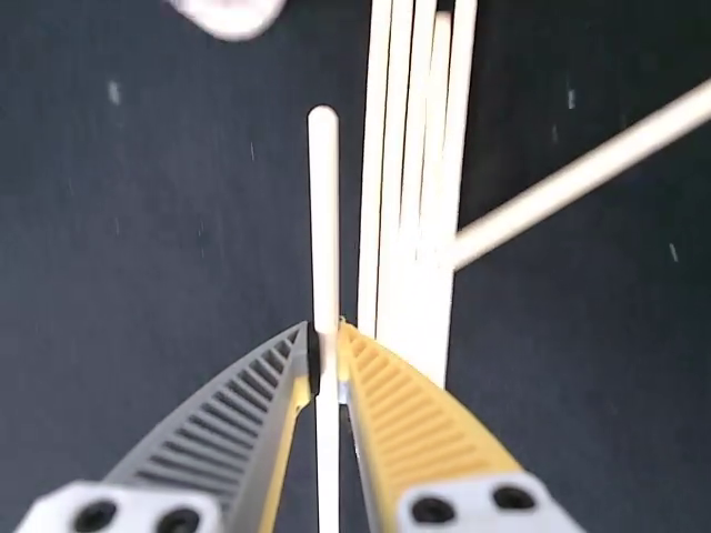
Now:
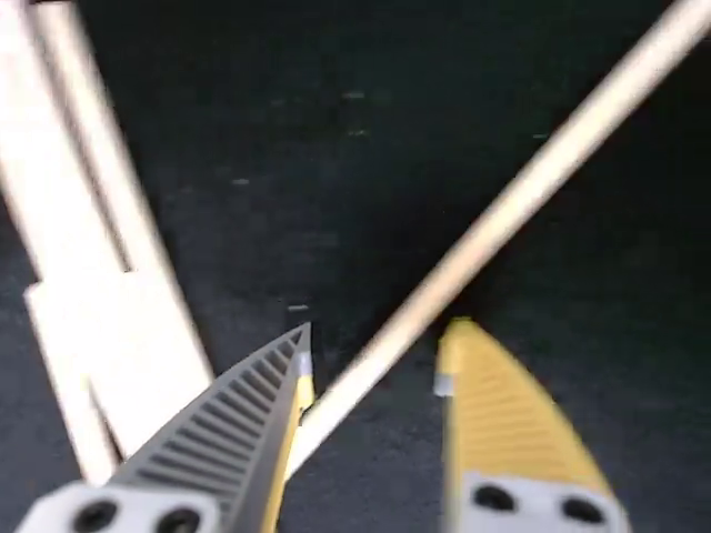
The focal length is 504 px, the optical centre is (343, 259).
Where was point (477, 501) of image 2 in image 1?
on the gripper
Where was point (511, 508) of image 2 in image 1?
on the gripper
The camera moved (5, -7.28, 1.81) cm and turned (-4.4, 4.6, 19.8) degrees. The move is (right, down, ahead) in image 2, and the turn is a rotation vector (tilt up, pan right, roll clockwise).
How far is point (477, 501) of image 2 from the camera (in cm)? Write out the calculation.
Match in image 1: it moves with the camera, so can't triangulate
Estimated depth ≈ 7.2 cm
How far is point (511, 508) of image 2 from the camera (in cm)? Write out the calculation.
Match in image 1: it moves with the camera, so can't triangulate
Estimated depth ≈ 7.2 cm
